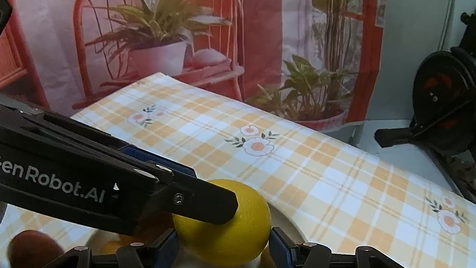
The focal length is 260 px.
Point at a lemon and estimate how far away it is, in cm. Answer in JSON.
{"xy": [232, 238], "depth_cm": 13.0}
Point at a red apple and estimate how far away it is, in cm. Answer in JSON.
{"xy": [32, 252], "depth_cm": 16.4}
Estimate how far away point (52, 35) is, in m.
0.440
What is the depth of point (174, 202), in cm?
10.5
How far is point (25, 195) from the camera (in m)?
0.051
